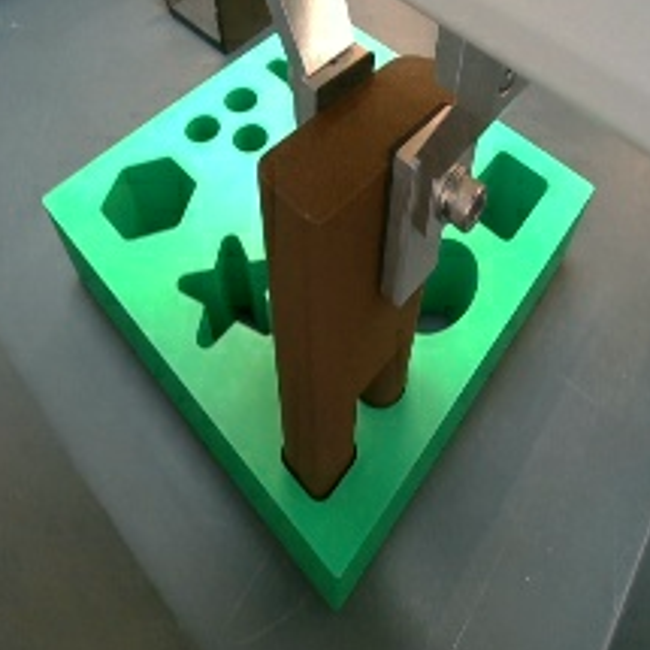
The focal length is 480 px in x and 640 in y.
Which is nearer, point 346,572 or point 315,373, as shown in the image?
point 315,373

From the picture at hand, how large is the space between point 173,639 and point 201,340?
103 mm

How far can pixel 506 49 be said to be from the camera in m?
0.07

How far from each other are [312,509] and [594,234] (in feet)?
0.87

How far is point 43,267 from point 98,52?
0.19 metres

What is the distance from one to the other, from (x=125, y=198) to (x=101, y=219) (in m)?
0.03

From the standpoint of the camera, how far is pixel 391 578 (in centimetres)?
22.9

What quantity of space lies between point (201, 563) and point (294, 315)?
0.470 ft

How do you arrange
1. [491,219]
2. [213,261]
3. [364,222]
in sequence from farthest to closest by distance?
[491,219], [213,261], [364,222]

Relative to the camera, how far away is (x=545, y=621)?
0.723 feet

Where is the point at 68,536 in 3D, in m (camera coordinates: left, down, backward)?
(0.115, 0.071, -0.213)

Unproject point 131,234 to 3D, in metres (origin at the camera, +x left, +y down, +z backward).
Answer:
(0.122, -0.043, -0.302)

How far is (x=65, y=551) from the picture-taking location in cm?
20.7

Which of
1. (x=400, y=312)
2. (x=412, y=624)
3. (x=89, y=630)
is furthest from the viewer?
(x=412, y=624)

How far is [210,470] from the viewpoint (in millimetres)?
254

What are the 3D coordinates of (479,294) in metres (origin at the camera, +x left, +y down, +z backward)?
(-0.080, -0.012, -0.245)

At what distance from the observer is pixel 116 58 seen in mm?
425

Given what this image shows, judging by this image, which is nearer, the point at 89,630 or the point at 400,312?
the point at 400,312

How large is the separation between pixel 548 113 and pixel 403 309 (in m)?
0.31

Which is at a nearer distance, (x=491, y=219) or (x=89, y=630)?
(x=89, y=630)

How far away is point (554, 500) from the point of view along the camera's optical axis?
247 mm

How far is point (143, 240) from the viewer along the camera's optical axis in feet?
0.85

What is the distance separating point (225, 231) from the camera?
0.864 feet
